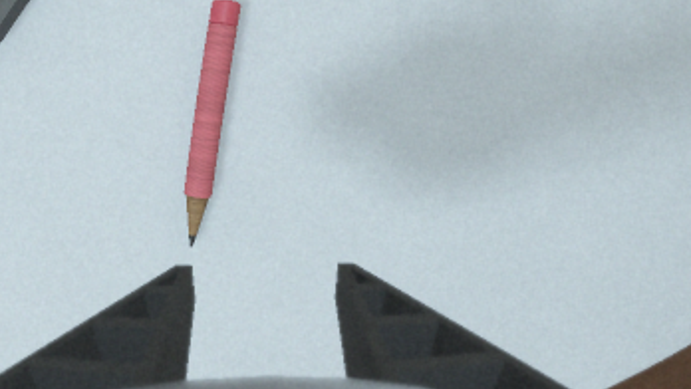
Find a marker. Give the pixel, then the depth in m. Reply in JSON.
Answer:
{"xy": [209, 110], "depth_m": 0.196}

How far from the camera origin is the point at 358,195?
234 mm

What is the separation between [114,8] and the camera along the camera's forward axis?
187 mm

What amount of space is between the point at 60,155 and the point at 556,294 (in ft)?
0.94

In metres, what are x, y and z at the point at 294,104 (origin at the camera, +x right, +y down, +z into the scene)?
(-0.022, -0.041, 0.217)

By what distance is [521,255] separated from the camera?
0.871 ft

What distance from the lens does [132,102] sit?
0.20 m

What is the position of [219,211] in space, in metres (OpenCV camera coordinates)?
(-0.059, 0.008, 0.220)

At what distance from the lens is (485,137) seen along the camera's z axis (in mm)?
243

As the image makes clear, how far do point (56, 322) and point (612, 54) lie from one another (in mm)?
345

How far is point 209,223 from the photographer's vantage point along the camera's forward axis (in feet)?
0.72

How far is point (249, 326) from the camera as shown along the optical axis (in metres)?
0.24

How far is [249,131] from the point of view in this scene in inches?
8.47
